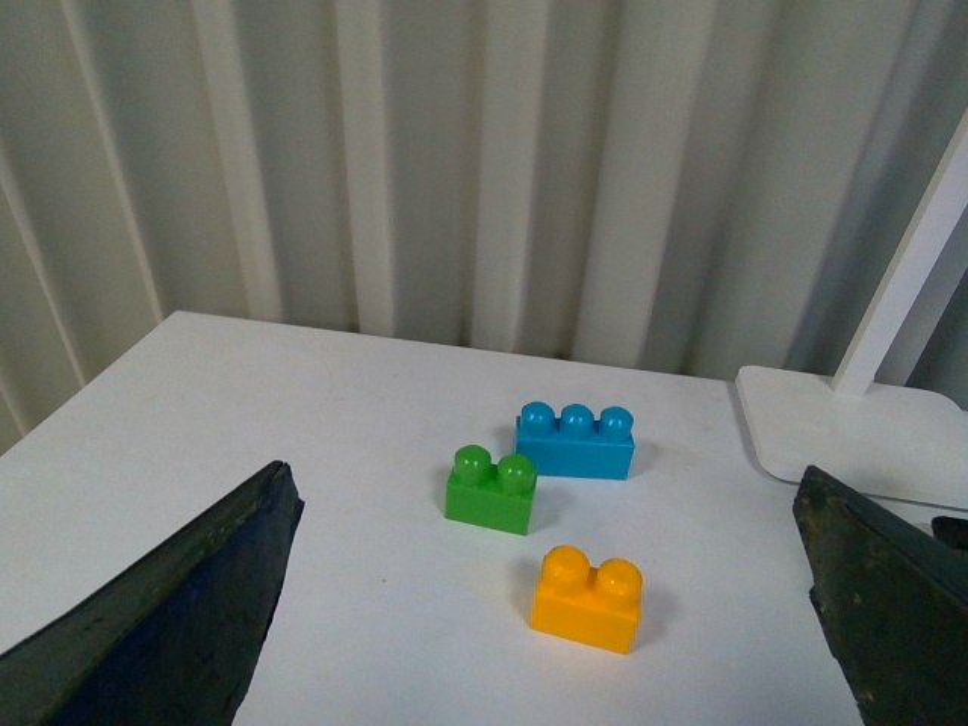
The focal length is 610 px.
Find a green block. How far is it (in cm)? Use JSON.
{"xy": [489, 495], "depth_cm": 43.6}
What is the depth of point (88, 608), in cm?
6.6
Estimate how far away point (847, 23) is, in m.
0.51
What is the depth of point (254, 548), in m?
0.08
